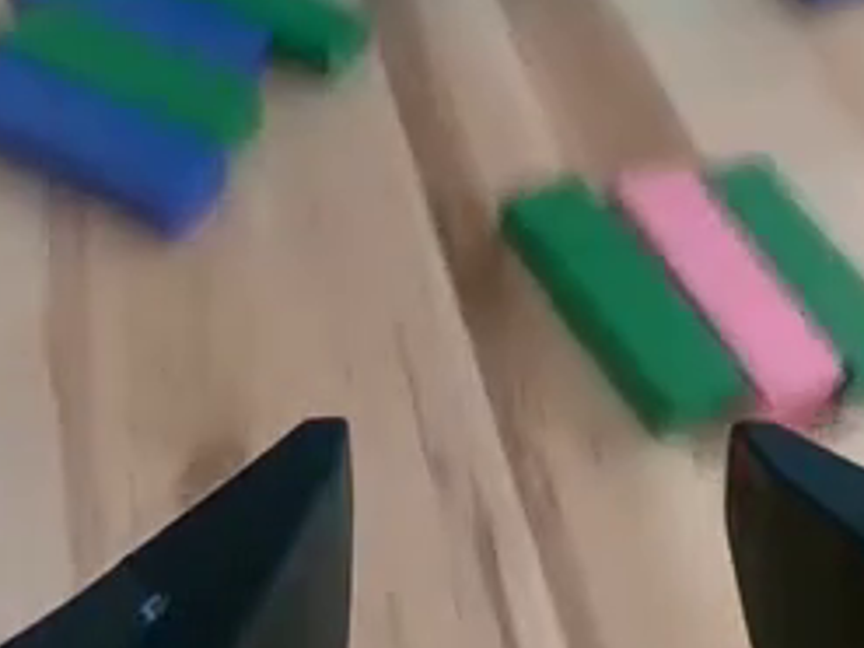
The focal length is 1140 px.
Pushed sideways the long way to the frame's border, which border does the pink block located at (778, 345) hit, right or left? left
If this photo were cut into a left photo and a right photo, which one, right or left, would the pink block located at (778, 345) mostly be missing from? left
